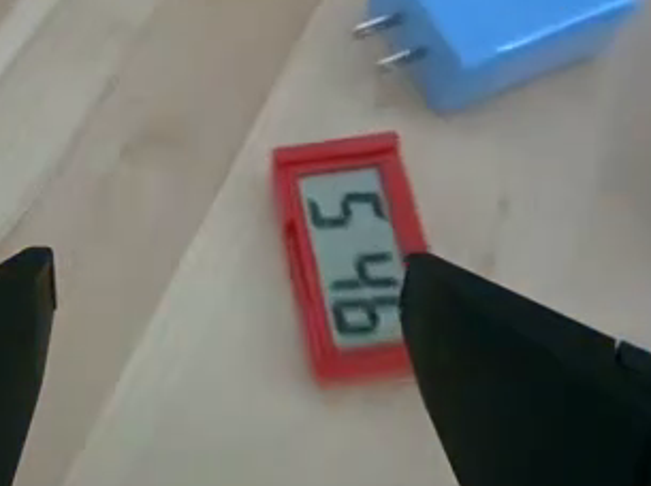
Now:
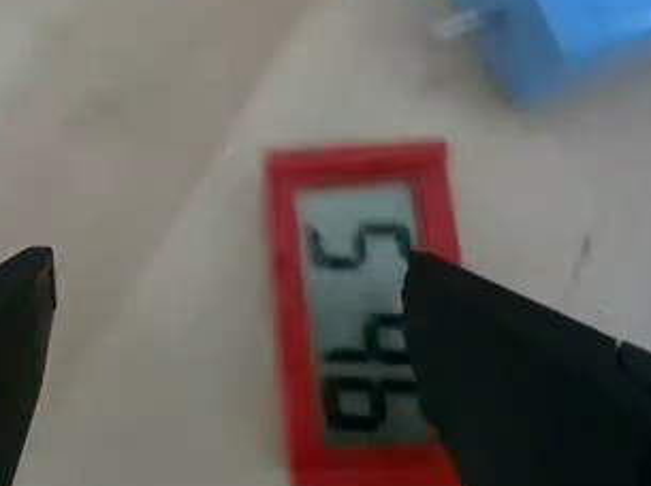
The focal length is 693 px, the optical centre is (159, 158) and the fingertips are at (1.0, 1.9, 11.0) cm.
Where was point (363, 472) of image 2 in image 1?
[366, 362]
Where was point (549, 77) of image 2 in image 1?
[463, 90]
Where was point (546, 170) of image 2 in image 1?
[470, 154]
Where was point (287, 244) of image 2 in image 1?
[294, 212]
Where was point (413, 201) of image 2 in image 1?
[380, 178]
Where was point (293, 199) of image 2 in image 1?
[295, 181]
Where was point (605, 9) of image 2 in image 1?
[494, 39]
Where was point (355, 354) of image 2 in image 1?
[351, 283]
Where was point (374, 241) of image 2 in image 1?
[355, 206]
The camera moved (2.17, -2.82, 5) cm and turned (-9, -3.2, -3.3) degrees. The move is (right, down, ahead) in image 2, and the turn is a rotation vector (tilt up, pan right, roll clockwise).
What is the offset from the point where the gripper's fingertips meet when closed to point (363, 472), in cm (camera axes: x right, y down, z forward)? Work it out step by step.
Same point in image 1: (366, 362)
Lens distortion: small
With the camera's turn undone = (366, 362) rotated by (9, 3.2, 3.3) degrees = (392, 263)
Shift in y = 263 − 472 = -209 px
Pixels from centre = 263 − 158 = 105 px
Depth = (focal length × move down − pixels from centre × move ahead) / shift = (693 × (-2.82) − 105 × 5) / (-209) = (-1954.26 − 525) / (-209) = -2479.26 / (-209) = 11.9 cm
Right of the camera = (x − centre x) × depth / focal length = (363 − 159) × 11.9 / 693 = 3.5 cm
Down from the camera = (y − centre y) × depth / focal length = (472 − 158) × 11.9 / 693 = 5.4 cm
From the fingertips = (right, down, depth) − fingertips = (3.5, 5.4, 11.9) − (1.0, 1.9, 11.0) = (2.5, 3.5, 0.9) cm
Between the fingers? no
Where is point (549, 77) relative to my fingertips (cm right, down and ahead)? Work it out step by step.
Same point in image 1: (463, 90)
Lens distortion: small
With the camera's turn undone = (463, 90) rotated by (9, 3.2, 3.3) degrees = (526, -6)
Shift in y = -6 − 77 = -83 px
Pixels from centre = -6 − 158 = -164 px
Depth = (focal length × move down − pixels from centre × move ahead) / shift = (693 × (-2.82) − (-164) × 5) / (-83) = (-1954.26 − (-820)) / (-83) = -1134.26 / (-83) = 13.7 cm
Right of the camera = (x − centre x) × depth / focal length = (549 − 159) × 13.7 / 693 = 7.7 cm
Down from the camera = (y − centre y) × depth / focal length = (77 − 158) × 13.7 / 693 = -1.6 cm
From the fingertips = (right, down, depth) − fingertips = (7.7, -1.6, 13.7) − (1.0, 1.9, 11.0) = (6.7, -3.5, 2.7) cm
Between the fingers? no
